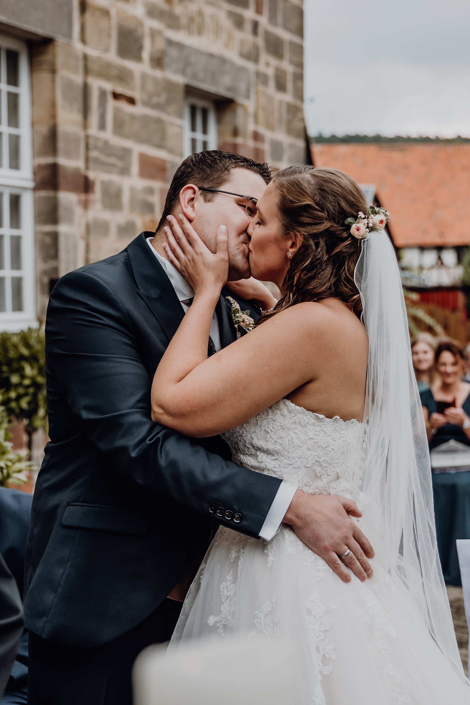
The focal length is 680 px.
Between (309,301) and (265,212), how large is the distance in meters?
0.36

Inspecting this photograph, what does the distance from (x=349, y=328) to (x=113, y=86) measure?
4.57 metres

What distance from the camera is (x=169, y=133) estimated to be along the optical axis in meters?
6.41

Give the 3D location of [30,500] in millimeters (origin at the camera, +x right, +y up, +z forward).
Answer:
(-922, -670, 3059)

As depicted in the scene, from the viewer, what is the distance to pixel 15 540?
2.99 meters

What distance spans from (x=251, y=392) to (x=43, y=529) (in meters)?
0.77

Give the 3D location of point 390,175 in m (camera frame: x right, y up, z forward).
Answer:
(7.74, 8.82, 33.75)

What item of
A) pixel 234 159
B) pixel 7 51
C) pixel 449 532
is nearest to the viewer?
pixel 234 159

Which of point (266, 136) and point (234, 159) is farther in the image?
point (266, 136)

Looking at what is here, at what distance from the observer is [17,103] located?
5.38 metres

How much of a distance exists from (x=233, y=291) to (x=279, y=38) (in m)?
6.01

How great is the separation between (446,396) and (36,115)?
451 centimetres

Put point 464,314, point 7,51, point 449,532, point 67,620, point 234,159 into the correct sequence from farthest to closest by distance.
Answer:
point 464,314 > point 449,532 > point 7,51 > point 234,159 > point 67,620

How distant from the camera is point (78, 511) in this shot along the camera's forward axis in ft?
6.39

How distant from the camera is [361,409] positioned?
85.0 inches

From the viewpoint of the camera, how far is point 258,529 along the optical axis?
1.88 meters

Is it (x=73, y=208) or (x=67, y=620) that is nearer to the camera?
(x=67, y=620)

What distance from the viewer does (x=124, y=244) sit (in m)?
5.97

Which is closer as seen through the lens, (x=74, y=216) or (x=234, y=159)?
(x=234, y=159)

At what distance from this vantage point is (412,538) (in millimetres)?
2307

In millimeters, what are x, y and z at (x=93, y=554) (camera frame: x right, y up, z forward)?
(-404, -578, 1937)

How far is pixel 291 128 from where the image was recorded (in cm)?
805

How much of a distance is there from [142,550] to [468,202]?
34.9 meters
